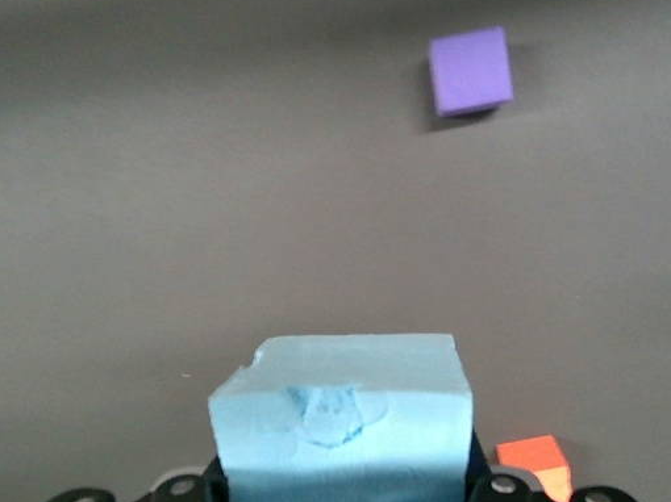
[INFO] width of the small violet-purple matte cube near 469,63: 0.06 m
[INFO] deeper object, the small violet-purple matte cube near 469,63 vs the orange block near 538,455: the orange block
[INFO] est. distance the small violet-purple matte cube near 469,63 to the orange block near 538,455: 0.39 m
